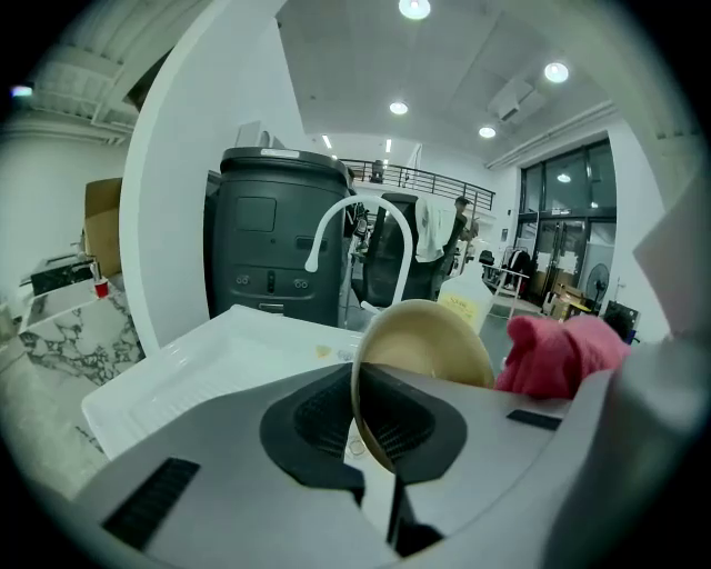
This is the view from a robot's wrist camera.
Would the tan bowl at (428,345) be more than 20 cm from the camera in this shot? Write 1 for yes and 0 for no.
0

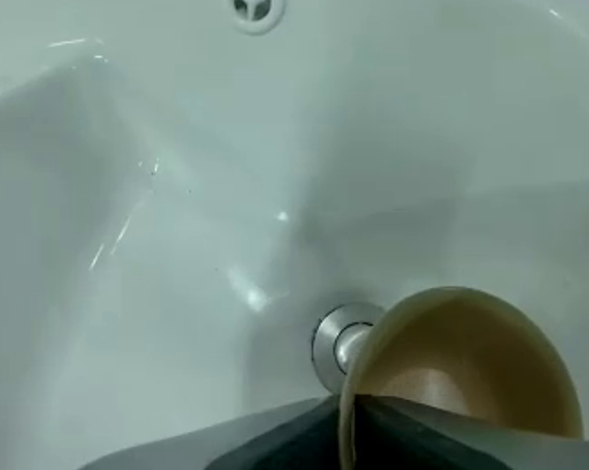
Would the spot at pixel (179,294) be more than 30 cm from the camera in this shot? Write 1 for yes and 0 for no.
0

